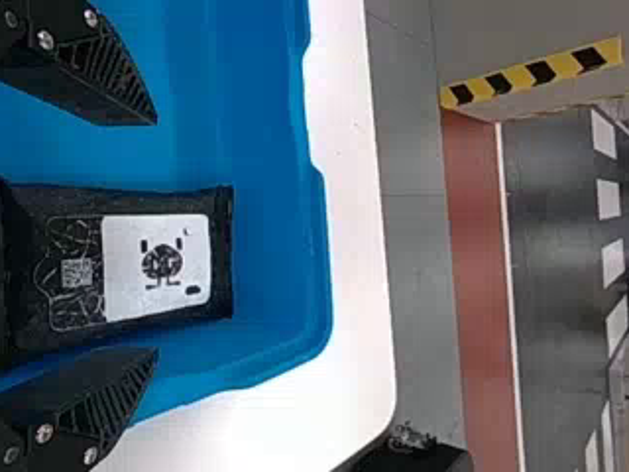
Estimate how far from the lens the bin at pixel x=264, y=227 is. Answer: 29 centimetres.
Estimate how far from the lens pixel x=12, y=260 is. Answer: 20 centimetres.
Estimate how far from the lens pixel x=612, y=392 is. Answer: 553 centimetres.
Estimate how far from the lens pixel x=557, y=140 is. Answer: 422 centimetres.
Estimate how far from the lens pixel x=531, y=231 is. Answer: 345 centimetres.
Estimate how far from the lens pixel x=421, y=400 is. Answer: 201 centimetres.
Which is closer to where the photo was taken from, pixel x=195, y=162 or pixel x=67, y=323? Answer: Pixel x=67, y=323.
